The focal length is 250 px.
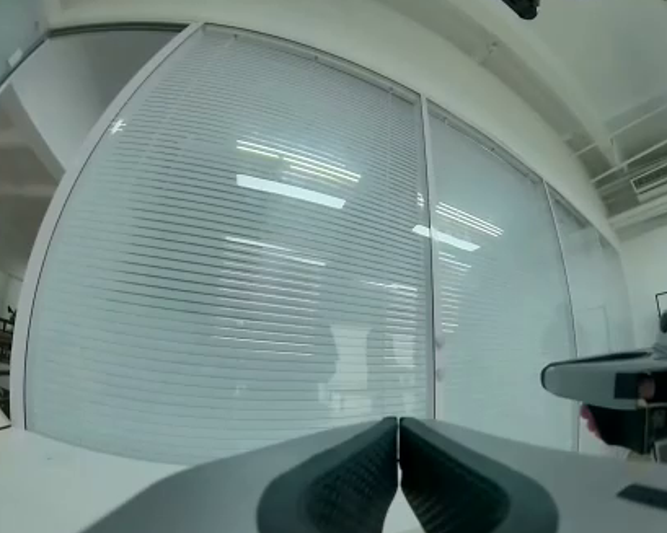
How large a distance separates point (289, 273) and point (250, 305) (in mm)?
124

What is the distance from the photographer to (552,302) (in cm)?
92.2

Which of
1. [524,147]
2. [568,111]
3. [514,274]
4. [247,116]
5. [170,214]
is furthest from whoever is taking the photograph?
[568,111]

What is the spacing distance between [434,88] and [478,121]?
328 millimetres

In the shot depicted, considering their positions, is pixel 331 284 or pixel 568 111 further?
pixel 568 111

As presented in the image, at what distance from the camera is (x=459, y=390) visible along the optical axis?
25.11 inches

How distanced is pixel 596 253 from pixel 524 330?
5.101 ft

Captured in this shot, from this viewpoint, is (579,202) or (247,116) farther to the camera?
(579,202)

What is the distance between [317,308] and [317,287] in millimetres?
55

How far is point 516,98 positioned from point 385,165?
202.6cm

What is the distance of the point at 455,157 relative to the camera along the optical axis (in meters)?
1.003

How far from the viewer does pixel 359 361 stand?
605 millimetres

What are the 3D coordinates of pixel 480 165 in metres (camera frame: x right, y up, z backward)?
(0.705, 0.532, -1.055)

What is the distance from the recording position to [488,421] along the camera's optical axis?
2.053ft

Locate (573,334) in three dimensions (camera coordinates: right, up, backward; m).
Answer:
(1.301, -0.356, -0.912)

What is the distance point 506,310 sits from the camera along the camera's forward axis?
2.633 feet

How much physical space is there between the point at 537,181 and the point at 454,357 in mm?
1432

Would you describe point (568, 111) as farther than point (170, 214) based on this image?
Yes

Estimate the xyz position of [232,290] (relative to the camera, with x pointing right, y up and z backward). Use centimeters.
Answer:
(-23.8, -5.4, -57.9)

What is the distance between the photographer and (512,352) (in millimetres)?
747

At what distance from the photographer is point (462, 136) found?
1.089 meters

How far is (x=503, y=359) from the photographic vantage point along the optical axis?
0.724 meters

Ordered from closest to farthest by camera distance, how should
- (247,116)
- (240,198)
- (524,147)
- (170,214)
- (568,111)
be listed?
(170,214) → (240,198) → (247,116) → (524,147) → (568,111)
